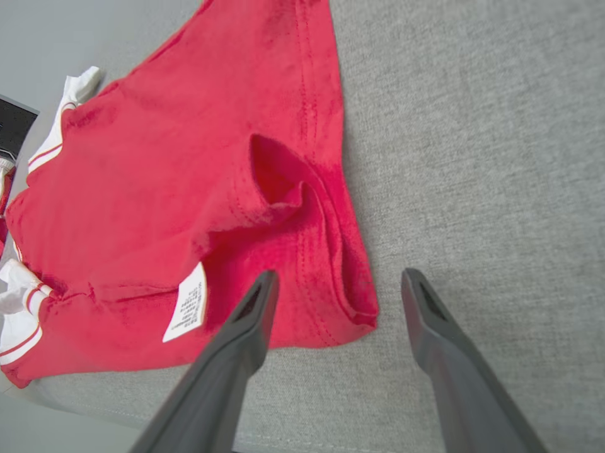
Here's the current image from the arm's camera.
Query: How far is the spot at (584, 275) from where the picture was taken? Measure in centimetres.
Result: ~8 cm
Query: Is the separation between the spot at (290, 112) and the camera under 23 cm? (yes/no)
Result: yes
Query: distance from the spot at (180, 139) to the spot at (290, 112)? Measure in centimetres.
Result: ~9 cm
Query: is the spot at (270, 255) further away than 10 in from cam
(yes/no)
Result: no
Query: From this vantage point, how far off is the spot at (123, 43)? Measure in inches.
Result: ~12 in
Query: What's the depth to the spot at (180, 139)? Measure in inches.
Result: ~8 in
